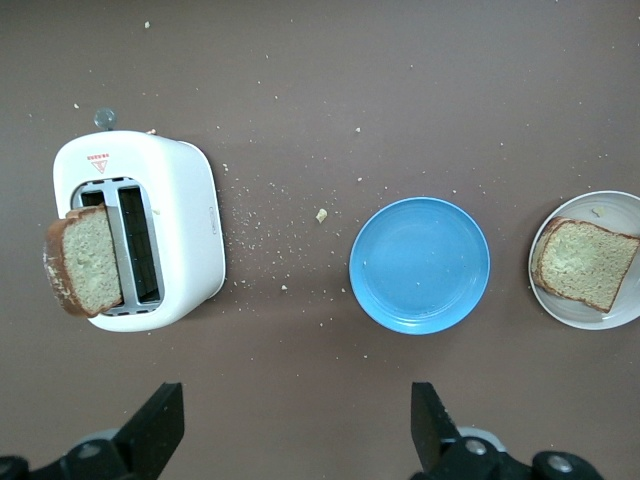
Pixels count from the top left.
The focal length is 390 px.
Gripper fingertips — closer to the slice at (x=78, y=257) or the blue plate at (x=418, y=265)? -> The slice.
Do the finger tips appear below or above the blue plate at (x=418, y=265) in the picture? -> Below.
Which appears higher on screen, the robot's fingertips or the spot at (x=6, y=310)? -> The spot at (x=6, y=310).
